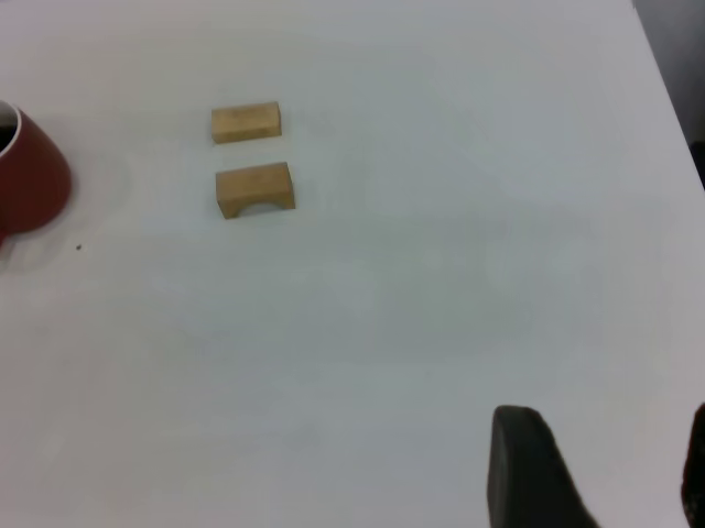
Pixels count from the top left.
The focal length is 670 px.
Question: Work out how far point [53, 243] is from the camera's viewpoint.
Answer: 22.1 in.

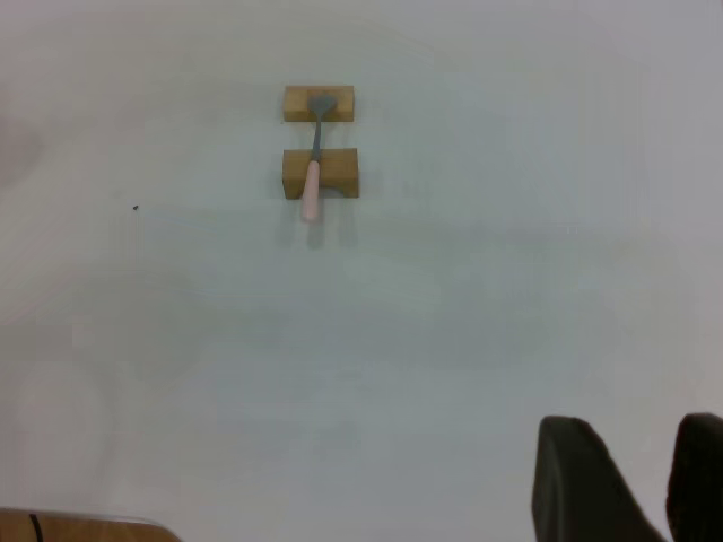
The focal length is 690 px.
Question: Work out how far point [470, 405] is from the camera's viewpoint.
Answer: 18.8 in.

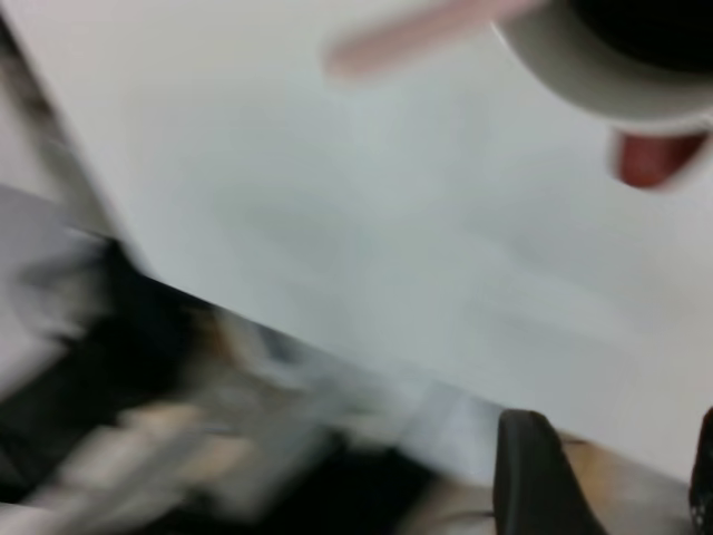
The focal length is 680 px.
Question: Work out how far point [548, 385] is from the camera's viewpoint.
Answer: 16.4 in.

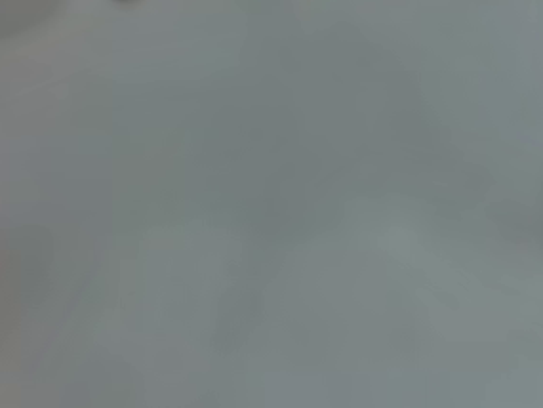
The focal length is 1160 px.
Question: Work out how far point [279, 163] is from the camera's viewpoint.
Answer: 10.7 in.

